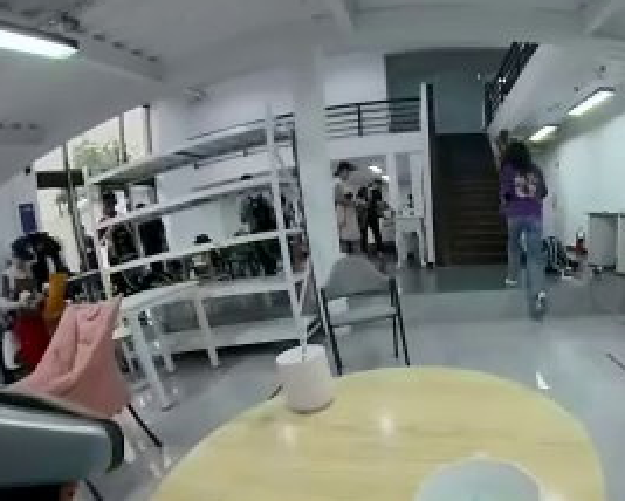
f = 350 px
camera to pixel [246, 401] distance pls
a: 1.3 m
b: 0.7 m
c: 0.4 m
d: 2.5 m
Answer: d
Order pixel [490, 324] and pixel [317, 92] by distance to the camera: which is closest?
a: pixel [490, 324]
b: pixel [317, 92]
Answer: a
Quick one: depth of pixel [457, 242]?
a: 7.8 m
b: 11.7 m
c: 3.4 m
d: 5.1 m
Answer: d
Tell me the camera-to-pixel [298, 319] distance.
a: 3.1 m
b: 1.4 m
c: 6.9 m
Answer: a
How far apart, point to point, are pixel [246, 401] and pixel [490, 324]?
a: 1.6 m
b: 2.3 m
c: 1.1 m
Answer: b
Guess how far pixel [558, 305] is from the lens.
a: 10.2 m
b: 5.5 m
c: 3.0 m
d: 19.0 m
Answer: c
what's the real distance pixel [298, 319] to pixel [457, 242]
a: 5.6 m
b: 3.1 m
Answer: b
